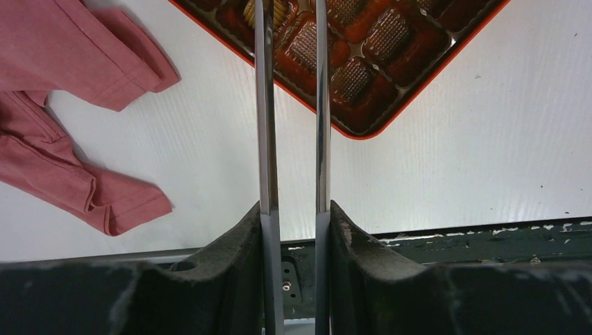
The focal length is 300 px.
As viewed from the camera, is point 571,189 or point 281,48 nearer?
point 281,48

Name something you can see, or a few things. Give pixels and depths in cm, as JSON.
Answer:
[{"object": "crumpled pink cloth", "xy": [63, 56], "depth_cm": 22.2}, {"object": "orange compartmented box", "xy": [419, 77], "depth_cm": 19.7}]

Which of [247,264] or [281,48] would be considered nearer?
[247,264]

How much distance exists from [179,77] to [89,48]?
0.215ft

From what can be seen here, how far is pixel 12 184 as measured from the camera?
0.981ft

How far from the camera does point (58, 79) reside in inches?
9.34

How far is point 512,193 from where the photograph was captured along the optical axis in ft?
0.943

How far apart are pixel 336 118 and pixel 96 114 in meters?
0.225

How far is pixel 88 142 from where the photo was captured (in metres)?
0.293

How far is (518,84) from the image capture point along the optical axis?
9.54 inches

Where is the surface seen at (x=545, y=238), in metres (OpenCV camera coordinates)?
(0.251, 0.072, 0.306)

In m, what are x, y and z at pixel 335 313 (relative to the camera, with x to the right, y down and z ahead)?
(0.010, 0.043, 0.089)

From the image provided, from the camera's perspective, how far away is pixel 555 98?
245 mm

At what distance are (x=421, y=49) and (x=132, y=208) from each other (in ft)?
1.027

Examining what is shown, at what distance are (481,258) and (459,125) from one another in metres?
0.160

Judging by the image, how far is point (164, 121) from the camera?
27.8cm

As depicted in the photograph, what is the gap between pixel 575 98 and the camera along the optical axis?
0.800ft

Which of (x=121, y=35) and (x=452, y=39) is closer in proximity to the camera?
(x=452, y=39)
